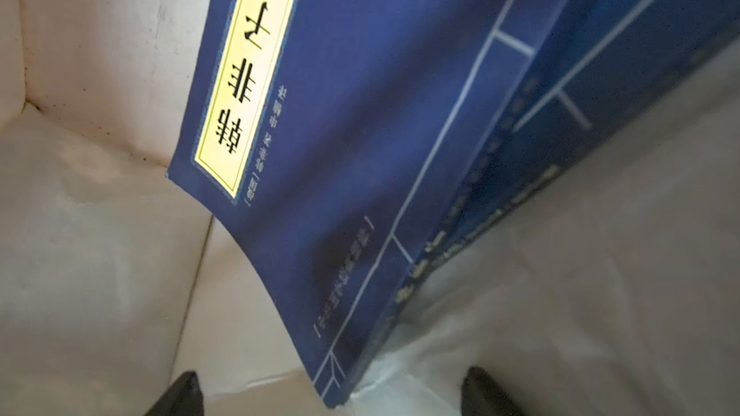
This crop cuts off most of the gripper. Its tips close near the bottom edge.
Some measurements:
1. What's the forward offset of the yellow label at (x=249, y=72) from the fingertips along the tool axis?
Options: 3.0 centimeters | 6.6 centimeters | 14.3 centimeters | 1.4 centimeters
6.6 centimeters
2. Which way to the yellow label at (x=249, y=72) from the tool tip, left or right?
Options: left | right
left
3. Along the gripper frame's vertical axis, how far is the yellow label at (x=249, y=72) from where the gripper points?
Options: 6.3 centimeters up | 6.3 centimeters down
6.3 centimeters up
